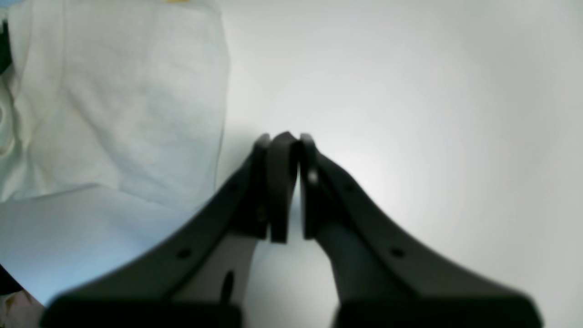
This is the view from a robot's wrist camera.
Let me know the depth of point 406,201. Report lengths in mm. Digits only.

236

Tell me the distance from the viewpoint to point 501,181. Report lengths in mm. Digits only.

231

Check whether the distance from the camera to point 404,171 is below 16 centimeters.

no

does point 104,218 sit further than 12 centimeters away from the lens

yes

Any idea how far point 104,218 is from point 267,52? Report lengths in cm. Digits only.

23.0

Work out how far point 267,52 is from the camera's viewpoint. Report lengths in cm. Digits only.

24.3

